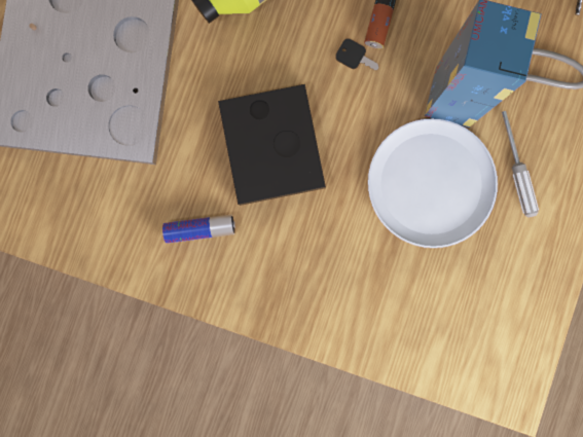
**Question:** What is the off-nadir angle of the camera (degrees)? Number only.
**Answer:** 3

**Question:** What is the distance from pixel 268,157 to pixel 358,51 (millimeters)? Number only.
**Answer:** 148

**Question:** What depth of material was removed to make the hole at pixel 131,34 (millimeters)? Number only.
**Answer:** 9

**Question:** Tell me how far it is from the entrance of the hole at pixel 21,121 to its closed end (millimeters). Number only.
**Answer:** 5

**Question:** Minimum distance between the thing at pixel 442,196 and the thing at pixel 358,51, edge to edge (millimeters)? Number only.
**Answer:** 67

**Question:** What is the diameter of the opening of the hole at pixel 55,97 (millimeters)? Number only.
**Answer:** 19

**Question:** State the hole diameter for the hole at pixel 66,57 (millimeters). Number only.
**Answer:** 10

